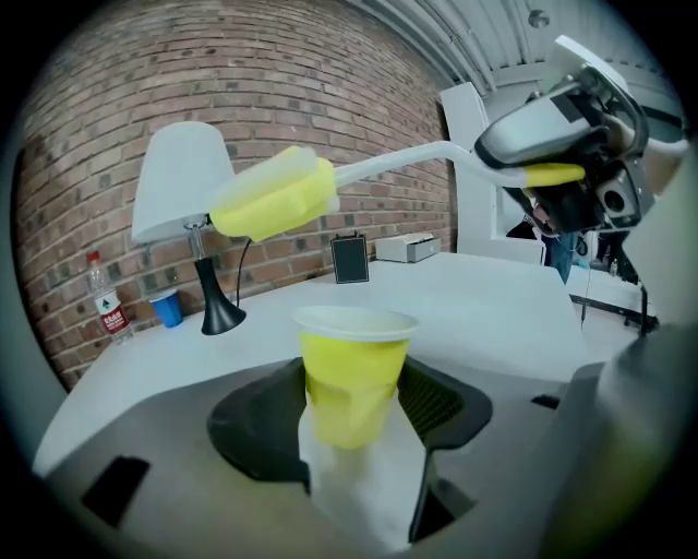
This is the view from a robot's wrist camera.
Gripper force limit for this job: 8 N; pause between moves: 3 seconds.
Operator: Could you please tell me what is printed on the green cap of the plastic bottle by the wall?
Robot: The bottle's cap is red, not green.
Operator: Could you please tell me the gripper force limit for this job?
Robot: 8 N
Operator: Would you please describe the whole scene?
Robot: A gripper holds a yellow cup above a white table beside a brick wall, while another robotic gripper holds a yellow and white tool with a long handle. On the table are a lamp with a white shade, a plastic bottle, a blue cup, a small dark panel and a pale box. More of the room can be seen in the background on the right.
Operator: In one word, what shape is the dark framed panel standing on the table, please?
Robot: Rectangular
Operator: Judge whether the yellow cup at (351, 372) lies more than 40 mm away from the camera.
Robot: yep
